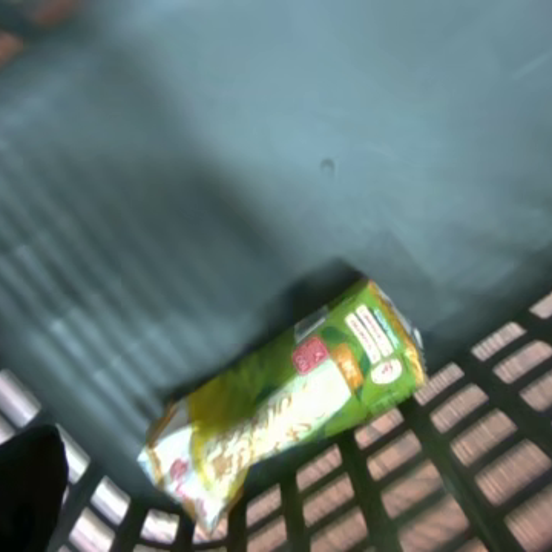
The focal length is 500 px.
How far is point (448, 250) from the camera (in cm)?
25.5
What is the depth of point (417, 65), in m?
0.238
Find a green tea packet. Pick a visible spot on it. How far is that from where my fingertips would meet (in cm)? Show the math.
Where the fingertips would meet: pixel (314, 453), depth: about 9.5 cm
Green tea packet: pixel (336, 370), depth: about 21.2 cm
Forward = object depth - fingertip depth = 21.2 - 9.5 = 11.7 cm
Right of the fingertips: about 0.8 cm
Down from the fingertips: about 0.6 cm
Total distance = sqrt(forward^2 + right^2 + down^2) = sqrt(11.7^2 + 0.8^2 + 0.6^2) = 11.7 cm
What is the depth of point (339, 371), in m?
0.212
